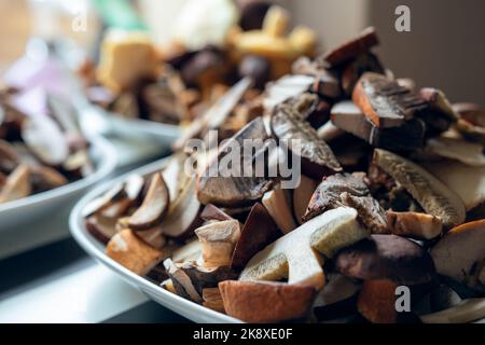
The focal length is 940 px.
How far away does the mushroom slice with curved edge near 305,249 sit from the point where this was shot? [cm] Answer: 43.0 cm.
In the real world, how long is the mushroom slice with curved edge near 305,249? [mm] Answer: 60 mm.
